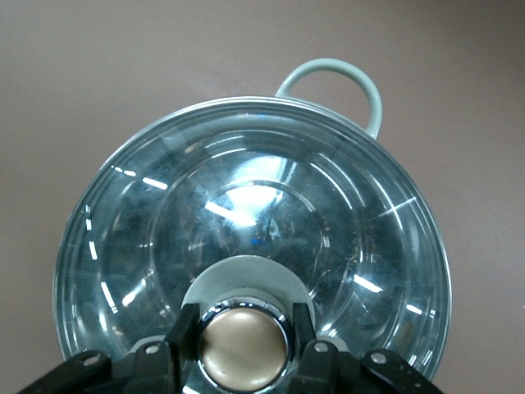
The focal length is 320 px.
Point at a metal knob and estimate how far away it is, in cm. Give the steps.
Location: (244, 348)
Endpoints: (200, 349), (287, 349)
Size in pixels = 287 − 200 = 87 px
Physical size ≈ 3.8 cm
Depth = focal length × physical size ÷ size in pixels = 320 × 3.8 ÷ 87 = 14.0 cm
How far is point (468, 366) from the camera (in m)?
0.349
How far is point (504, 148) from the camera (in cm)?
33.2
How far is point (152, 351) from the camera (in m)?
0.113
